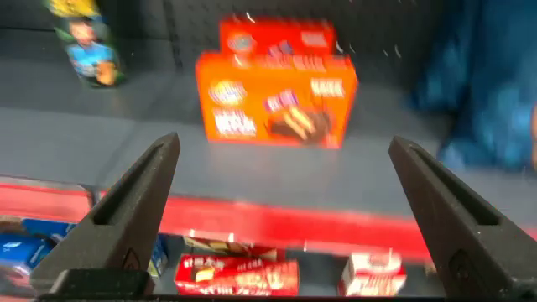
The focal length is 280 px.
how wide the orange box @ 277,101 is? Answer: 109 mm.
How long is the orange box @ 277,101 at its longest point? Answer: 178 mm.
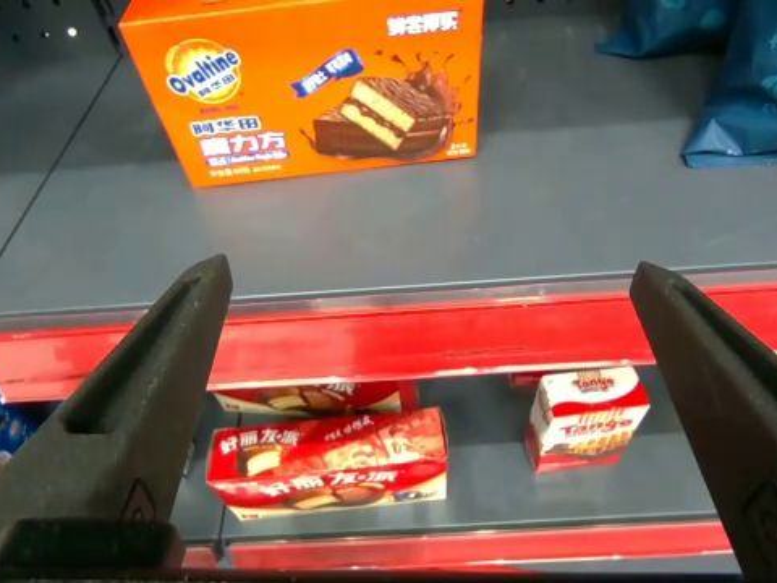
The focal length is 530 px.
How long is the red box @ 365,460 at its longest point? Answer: 239 mm.
